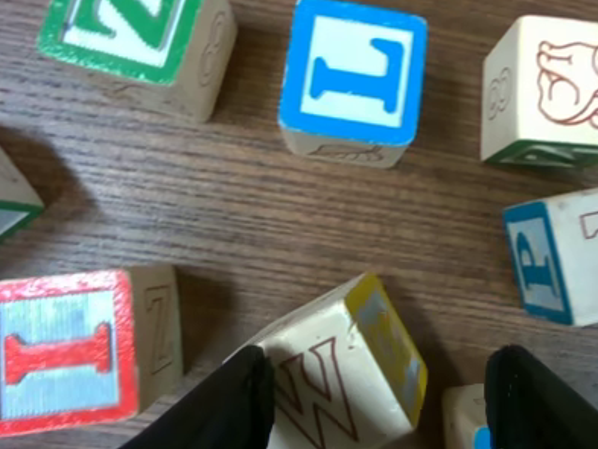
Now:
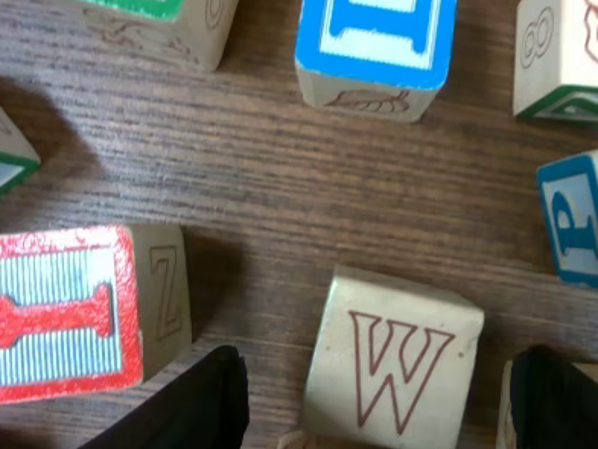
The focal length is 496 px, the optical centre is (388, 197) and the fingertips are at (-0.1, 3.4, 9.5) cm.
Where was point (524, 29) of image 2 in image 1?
[488, 84]
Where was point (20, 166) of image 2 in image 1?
[25, 212]
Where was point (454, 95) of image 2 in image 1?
[427, 142]
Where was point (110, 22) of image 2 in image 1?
[112, 83]
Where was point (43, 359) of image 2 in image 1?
[46, 394]
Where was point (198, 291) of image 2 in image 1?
[189, 326]
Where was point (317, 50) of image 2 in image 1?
[298, 111]
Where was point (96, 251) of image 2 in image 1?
[97, 294]
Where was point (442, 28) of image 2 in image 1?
[410, 90]
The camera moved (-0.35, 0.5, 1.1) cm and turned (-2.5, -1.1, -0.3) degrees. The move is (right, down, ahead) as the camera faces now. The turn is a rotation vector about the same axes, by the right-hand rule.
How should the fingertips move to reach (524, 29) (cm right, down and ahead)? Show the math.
Match in image 1: (488, 84)
Lens distortion: small
With the camera's turn undone = (488, 84) rotated by (2.5, 1.1, 0.3) degrees = (500, 61)
Disparity in y = 61 - 29 = 32 px
Pixels from centre = 61 - 197 = -136 px
Depth = (focal length · move down - pixels from centre · move ahead) / disparity = (496 · 0.5 - (-136) · 1.1) / 32 = (248 - (-149.6)) / 32 = 397.6 / 32 = 12.4 cm
Right of the camera = (x - centre x) · depth / focal length = (524 - 388) · 12.4 / 496 = 3.4 cm
Down from the camera = (y - centre y) · depth / focal length = (29 - 197) · 12.4 / 496 = -4.2 cm
From the fingertips = (right, down, depth) - fingertips = (3.4, -4.2, 12.4) - (-0.1, 3.4, 9.5) = (3.5, -7.6, 2.9) cm
Would closing now pinch that exact spot? no
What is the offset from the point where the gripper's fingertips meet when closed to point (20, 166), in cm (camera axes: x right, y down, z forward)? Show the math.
Match in image 1: (25, 212)
Lens distortion: small
With the camera's turn undone = (25, 212) rotated by (2.5, 1.1, 0.3) degrees = (40, 188)
Disparity in y = 188 - 166 = 22 px
Pixels from centre = 188 - 197 = -9 px
Depth = (focal length · move down - pixels from centre · move ahead) / disparity = (496 · 0.5 - (-9) · 1.1) / 22 = (248 - (-9.9)) / 22 = 257.9 / 22 = 11.7 cm
Right of the camera = (x - centre x) · depth / focal length = (20 - 388) · 11.7 / 496 = -8.7 cm
Down from the camera = (y - centre y) · depth / focal length = (166 - 197) · 11.7 / 496 = -0.7 cm
From the fingertips = (right, down, depth) - fingertips = (-8.7, -0.7, 11.7) - (-0.1, 3.4, 9.5) = (-8.6, -4.1, 2.2) cm
Would closing now pinch that exact spot? no
